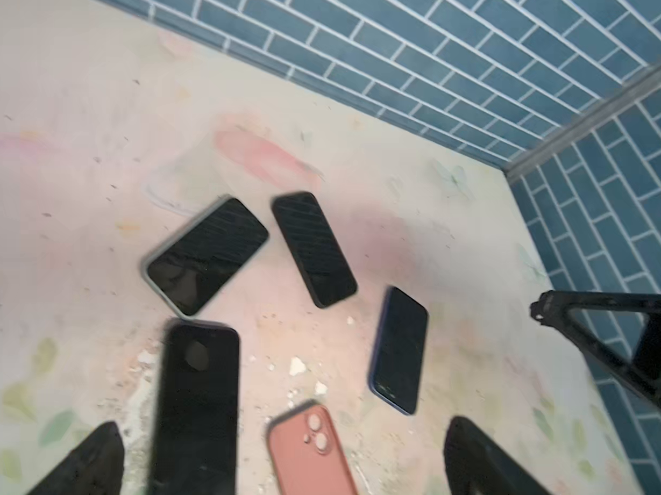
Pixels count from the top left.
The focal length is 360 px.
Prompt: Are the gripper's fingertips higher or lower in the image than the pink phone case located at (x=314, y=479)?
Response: higher

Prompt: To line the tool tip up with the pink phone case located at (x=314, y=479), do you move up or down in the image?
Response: down

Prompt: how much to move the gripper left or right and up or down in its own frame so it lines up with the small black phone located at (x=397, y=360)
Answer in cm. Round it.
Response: 15 cm to the right / 26 cm down

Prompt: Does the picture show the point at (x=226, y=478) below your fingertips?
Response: yes

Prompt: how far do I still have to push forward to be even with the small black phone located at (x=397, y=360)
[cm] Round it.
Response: ~28 cm

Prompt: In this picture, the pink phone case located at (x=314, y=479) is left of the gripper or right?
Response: right

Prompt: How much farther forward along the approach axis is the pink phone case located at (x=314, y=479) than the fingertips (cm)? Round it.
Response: ~15 cm

